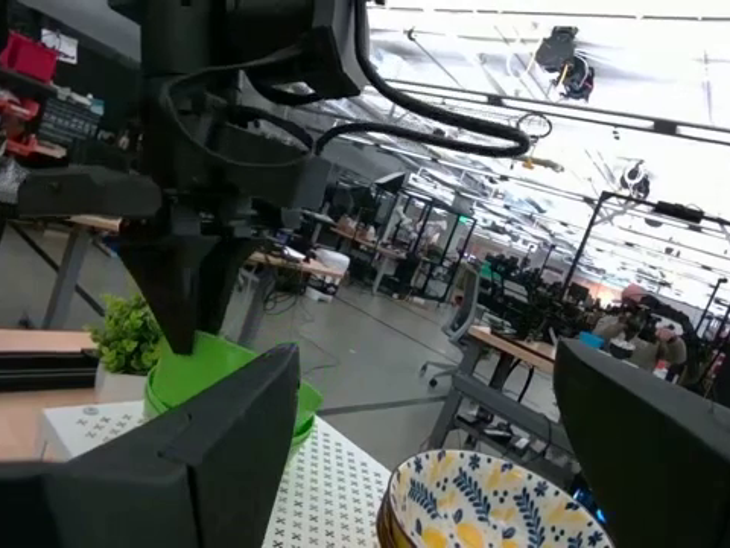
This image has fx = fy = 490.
point (75,125) rearward offset from point (660,23) = 1.98m.
point (513,47) rearward offset from point (385,431) = 0.91m.
point (485,347) rearward offset from point (364,498) = 2.28m.
depth of point (163,73) = 0.28m.
direct distance point (660,23)–point (385,431) = 2.98m.
Euclidean point (513,47)–point (75,125) = 4.18m.
range point (485,347) to point (364,498) = 2.39m.
